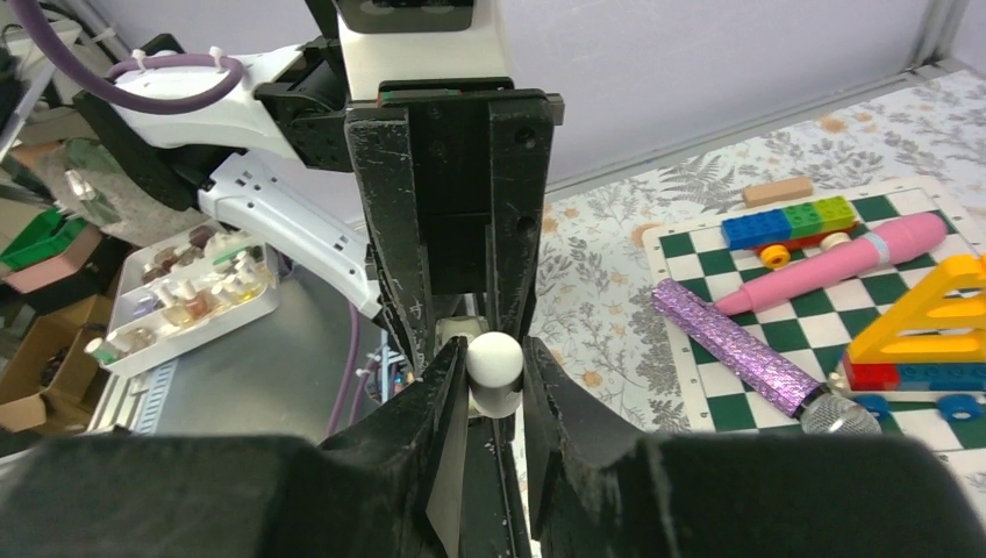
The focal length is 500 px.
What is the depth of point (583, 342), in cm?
57.6
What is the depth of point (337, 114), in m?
0.274
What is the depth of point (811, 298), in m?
0.528
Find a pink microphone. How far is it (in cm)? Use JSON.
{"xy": [905, 237], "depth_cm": 50.0}
